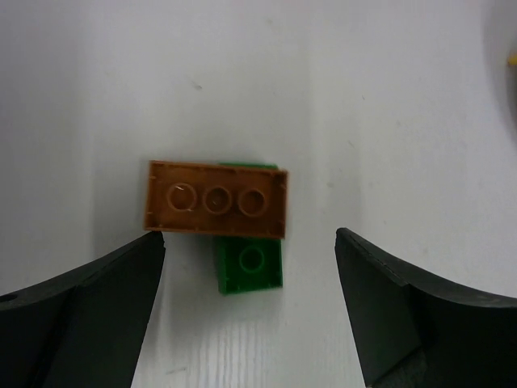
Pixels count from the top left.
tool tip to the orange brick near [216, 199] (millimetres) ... 24
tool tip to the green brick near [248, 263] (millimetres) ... 14
